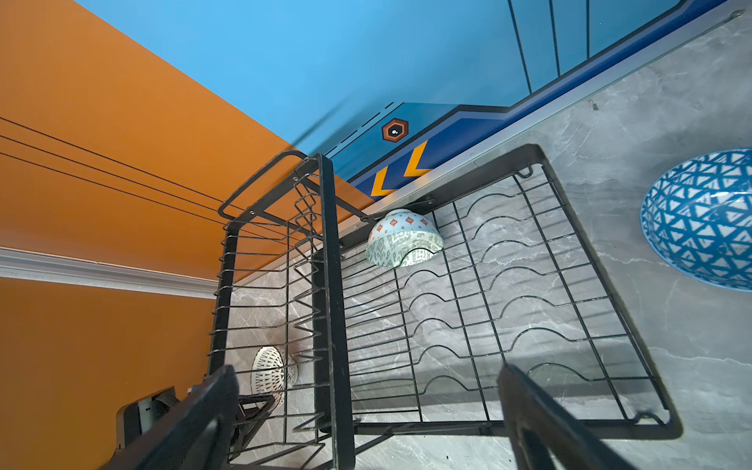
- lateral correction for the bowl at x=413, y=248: right
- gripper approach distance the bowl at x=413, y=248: 30.1 cm
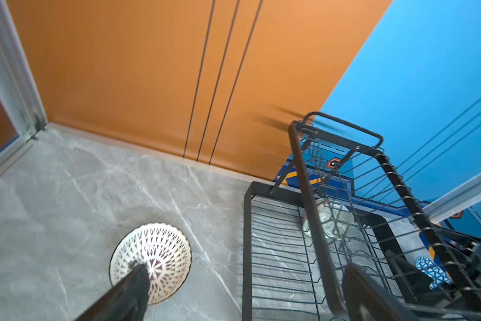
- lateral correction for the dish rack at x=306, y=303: right
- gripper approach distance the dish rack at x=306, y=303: 17.6 cm
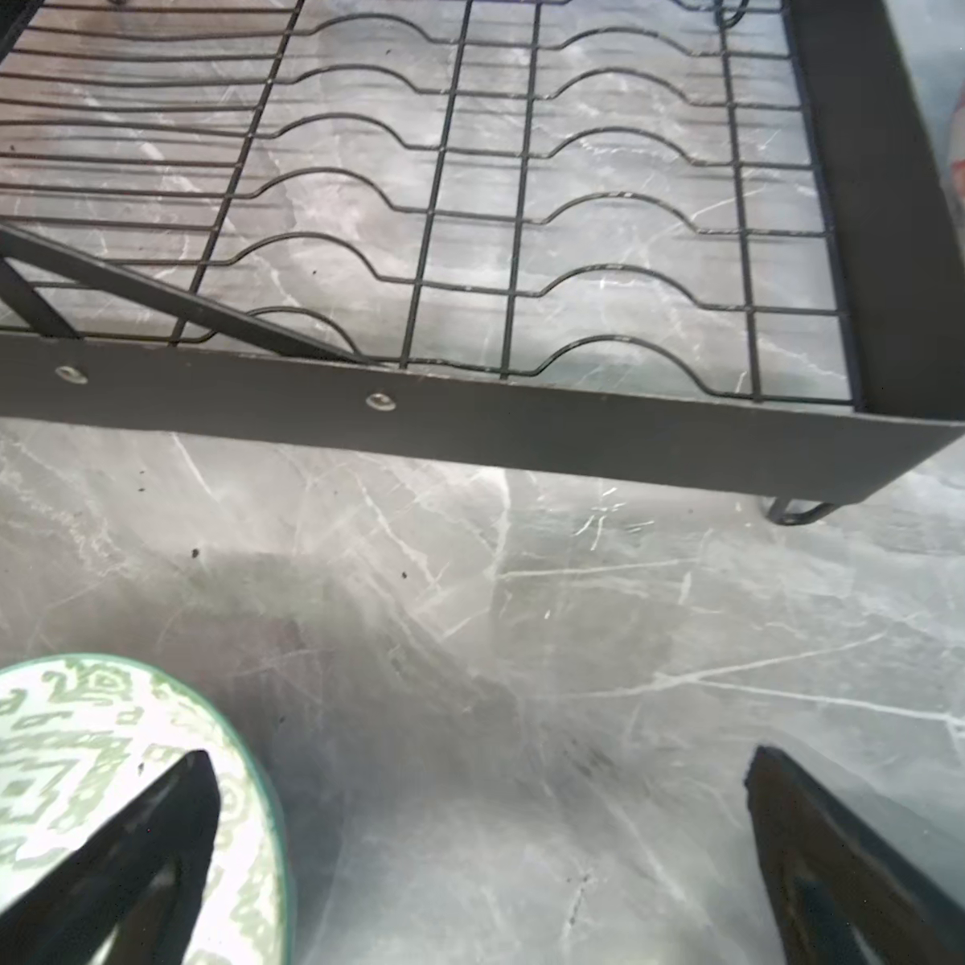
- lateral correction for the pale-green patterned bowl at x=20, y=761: left
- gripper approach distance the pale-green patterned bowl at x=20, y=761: 4.1 cm
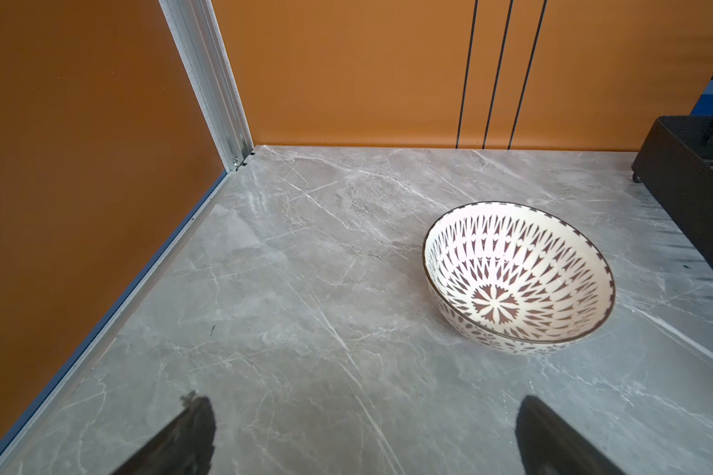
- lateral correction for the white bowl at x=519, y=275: right
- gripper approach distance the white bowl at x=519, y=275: 14.3 cm
